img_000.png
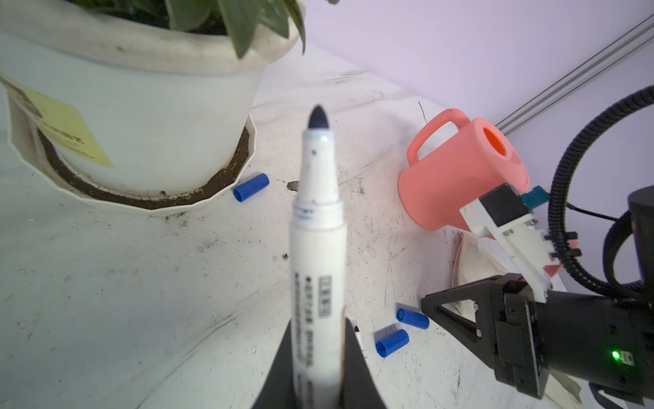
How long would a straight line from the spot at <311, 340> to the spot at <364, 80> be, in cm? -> 44.8
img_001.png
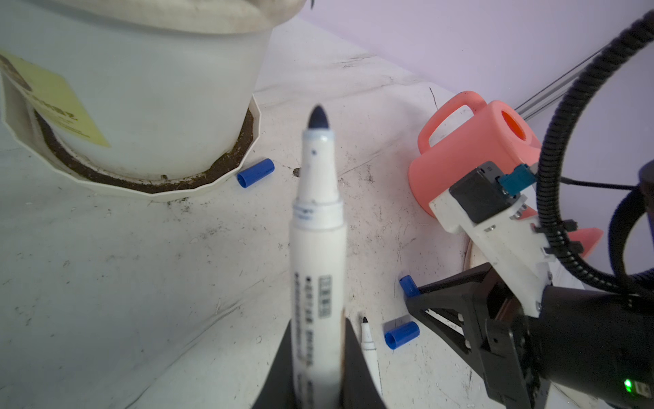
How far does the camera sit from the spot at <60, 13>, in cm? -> 7.1
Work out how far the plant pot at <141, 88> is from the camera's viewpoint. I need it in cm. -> 10.3
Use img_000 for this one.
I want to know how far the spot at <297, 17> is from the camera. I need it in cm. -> 8.9
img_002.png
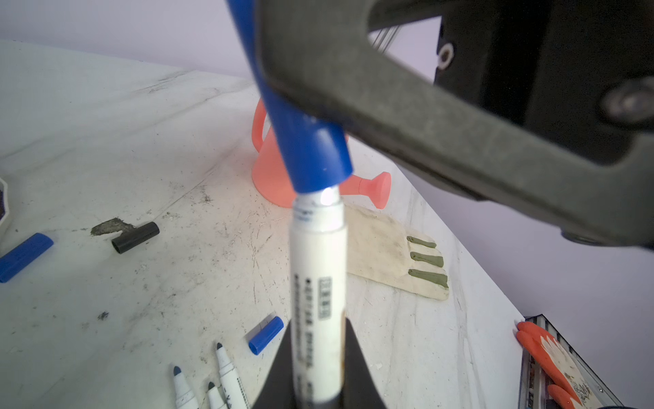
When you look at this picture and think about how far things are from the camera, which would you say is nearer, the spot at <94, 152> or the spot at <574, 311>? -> spot at <94, 152>
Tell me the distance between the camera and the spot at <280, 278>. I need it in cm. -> 26.8
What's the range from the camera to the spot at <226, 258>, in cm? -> 25.1
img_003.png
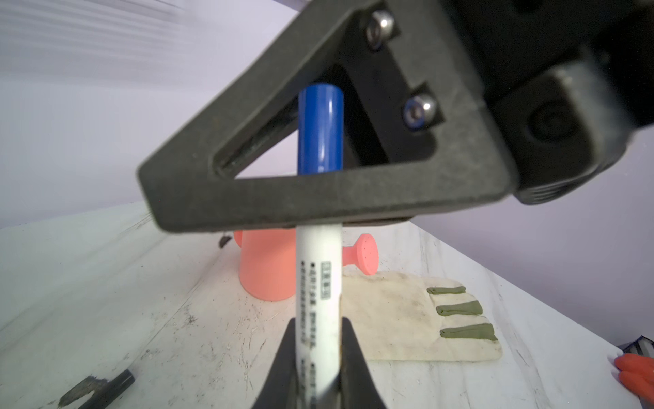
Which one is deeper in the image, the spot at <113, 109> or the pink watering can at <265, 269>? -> spot at <113, 109>
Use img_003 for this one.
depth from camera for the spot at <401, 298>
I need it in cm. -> 34.6
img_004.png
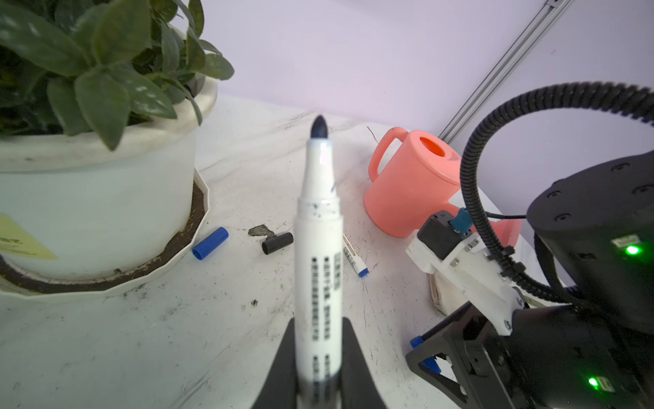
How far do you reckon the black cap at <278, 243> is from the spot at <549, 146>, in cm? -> 65.0
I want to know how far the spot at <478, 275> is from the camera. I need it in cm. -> 18.3
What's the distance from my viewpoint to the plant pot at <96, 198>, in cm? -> 12.5
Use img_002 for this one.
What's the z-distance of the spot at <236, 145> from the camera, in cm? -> 35.8
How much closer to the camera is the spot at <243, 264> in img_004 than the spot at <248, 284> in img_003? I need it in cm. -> 6.8
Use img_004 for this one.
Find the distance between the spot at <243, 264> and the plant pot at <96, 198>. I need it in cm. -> 13.3
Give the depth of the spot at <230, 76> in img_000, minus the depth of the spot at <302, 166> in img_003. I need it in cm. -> 4.4
